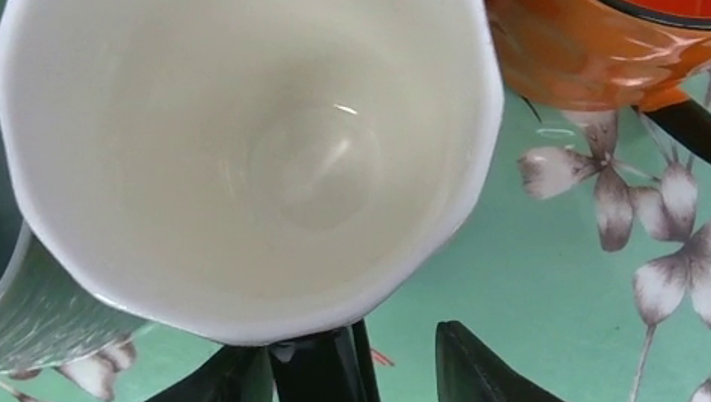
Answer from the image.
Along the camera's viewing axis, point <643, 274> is twenty-one centimetres out.
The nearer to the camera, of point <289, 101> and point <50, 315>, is point <289, 101>.
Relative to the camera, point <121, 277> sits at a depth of ten centimetres.
